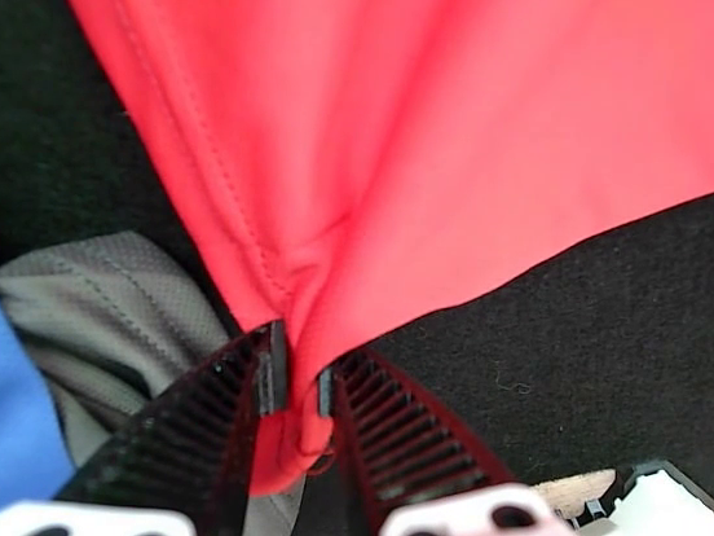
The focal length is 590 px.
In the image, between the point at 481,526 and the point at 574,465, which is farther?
the point at 574,465

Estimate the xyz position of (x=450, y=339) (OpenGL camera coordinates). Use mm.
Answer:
(26, -20, -162)

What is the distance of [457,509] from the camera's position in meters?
0.08

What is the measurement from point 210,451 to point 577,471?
143 millimetres

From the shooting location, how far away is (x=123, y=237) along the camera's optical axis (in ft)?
0.46

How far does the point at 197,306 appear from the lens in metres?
0.14

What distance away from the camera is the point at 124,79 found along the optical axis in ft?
0.37

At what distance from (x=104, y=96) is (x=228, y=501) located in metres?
0.09

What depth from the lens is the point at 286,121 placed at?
115 mm

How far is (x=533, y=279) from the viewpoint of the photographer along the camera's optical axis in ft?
0.50

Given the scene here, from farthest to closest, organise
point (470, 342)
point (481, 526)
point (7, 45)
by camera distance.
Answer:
point (470, 342), point (7, 45), point (481, 526)

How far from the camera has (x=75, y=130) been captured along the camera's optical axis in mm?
126

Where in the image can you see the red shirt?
(467, 115)

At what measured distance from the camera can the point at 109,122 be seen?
0.413ft

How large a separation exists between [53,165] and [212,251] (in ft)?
0.14

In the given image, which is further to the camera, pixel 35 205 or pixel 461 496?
pixel 35 205

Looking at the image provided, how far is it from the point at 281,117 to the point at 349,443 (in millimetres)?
62

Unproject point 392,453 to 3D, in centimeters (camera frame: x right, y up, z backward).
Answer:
(0.5, -2.8, -9.2)

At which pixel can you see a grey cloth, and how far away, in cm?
(93, 321), 13.7 cm
